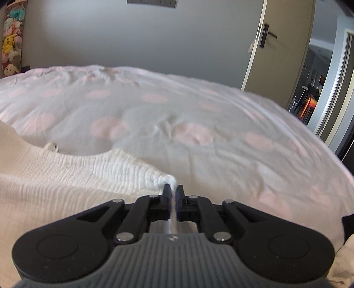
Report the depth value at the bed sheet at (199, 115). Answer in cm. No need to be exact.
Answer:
Its depth is about 37 centimetres.
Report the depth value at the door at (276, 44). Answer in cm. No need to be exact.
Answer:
The door at (276, 44) sits about 112 centimetres away.
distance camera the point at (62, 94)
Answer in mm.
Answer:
The depth is 352 millimetres.
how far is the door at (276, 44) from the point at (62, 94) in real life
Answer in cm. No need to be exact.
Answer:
It's about 171 centimetres.
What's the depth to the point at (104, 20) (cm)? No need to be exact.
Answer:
About 105 centimetres from the camera.
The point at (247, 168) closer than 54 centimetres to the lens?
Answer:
Yes
